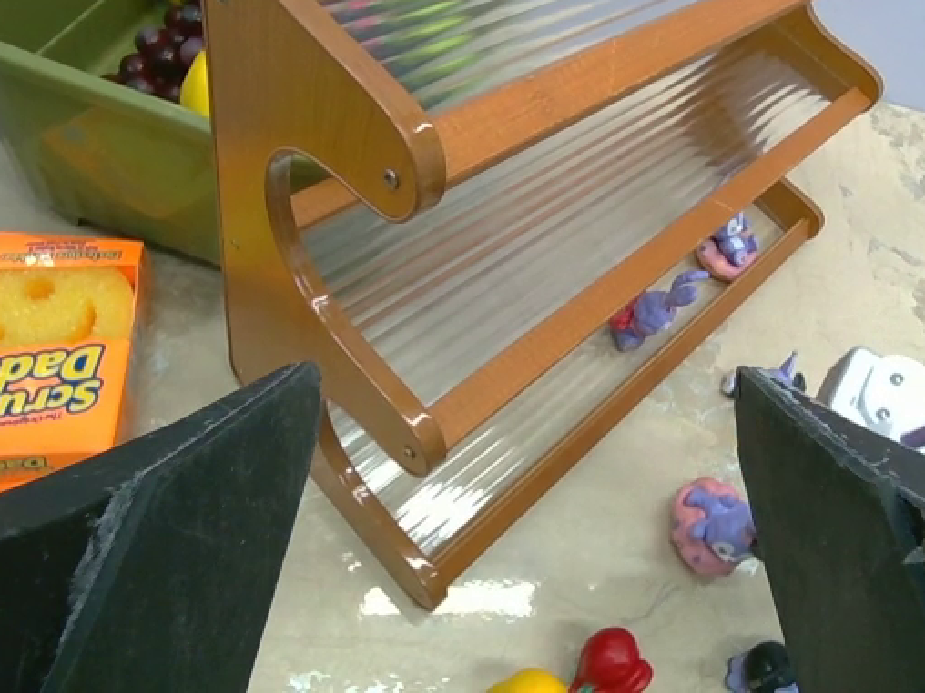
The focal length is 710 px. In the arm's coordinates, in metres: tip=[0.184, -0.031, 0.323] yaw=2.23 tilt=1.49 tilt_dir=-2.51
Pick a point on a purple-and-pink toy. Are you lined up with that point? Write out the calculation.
Purple-and-pink toy: at (711, 524)
Going straight down, the gripper lands at: (368, 635)
Error right in the image ≈ 0.196 m
Error up in the image ≈ 0.066 m
Image right, in the arm's axes = (cos(yaw), sin(yaw)) = (cos(2.23), sin(2.23)) = (-0.612, 0.790)
Image up, in the arm's axes = (-sin(yaw), cos(yaw)) = (-0.790, -0.612)
Move = error right × image right + error up × image up = 0.196 × (-0.612, 0.790) + 0.066 × (-0.790, -0.612) = (-0.172, 0.114) m
New position = tip + move = (0.184, -0.031) + (-0.172, 0.114) = (0.012, 0.083) m
Distance to move = √((-0.172)² + 0.114²) = 0.206 m
Lined up (within 0.02 m)? 0.206 ≥ 0.02, so no
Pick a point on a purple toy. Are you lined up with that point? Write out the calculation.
Purple toy: at (650, 311)
Going straight down, the gripper lands at: (368, 635)
Error right in the image ≈ 0.166 m
Error up in the image ≈ 0.216 m
Image right, in the arm's axes = (cos(yaw), sin(yaw)) = (cos(2.23), sin(2.23)) = (-0.612, 0.790)
Image up, in the arm's axes = (-sin(yaw), cos(yaw)) = (-0.790, -0.612)
Move = error right × image right + error up × image up = 0.166 × (-0.612, 0.790) + 0.216 × (-0.790, -0.612) = (-0.272, -0.001) m
New position = tip + move = (0.184, -0.031) + (-0.272, -0.001) = (-0.088, -0.032) m
Distance to move = √((-0.272)² + (-0.001)²) = 0.272 m
Lined up (within 0.02 m)? 0.272 ≥ 0.02, so no
